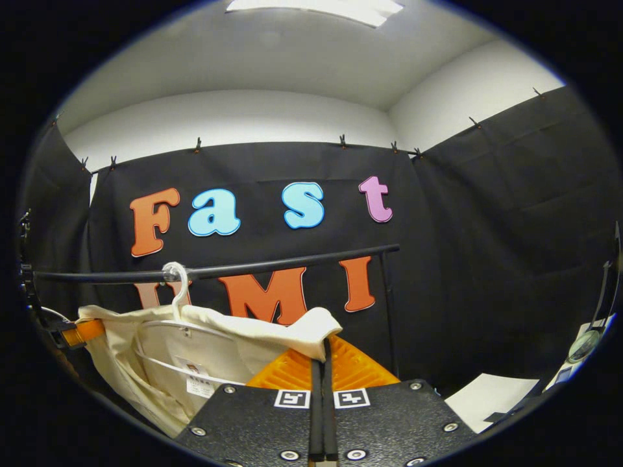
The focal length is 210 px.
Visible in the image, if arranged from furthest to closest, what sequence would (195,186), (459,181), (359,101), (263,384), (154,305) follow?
(359,101) > (459,181) > (195,186) > (154,305) > (263,384)

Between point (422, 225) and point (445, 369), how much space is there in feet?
3.726

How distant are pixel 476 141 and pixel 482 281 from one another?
955 millimetres

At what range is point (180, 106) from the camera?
1.276m

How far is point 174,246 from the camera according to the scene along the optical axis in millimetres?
742

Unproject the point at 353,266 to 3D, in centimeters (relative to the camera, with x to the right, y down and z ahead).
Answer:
(19.3, 17.1, 93.1)

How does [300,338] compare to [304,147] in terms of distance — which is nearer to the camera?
[300,338]

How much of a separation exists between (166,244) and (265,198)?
502 millimetres

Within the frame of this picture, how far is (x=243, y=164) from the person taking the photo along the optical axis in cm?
92.6

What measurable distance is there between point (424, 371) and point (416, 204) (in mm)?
1191

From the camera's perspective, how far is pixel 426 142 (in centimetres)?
166.8

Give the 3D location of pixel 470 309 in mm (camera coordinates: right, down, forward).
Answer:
(920, 494, 863)

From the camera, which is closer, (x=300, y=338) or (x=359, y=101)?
(x=300, y=338)

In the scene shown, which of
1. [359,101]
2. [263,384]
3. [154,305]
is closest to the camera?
[263,384]

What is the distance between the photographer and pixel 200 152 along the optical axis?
2.935 ft

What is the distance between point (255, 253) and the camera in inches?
32.61

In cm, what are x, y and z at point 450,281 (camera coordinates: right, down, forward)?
(83.2, 32.1, 101.3)

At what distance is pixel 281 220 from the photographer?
888 millimetres

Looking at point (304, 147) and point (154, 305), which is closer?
point (154, 305)

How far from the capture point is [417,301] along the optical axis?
0.962m

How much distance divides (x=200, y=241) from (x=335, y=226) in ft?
1.974

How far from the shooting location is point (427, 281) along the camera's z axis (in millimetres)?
1008

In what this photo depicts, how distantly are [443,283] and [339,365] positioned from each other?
1.253 metres
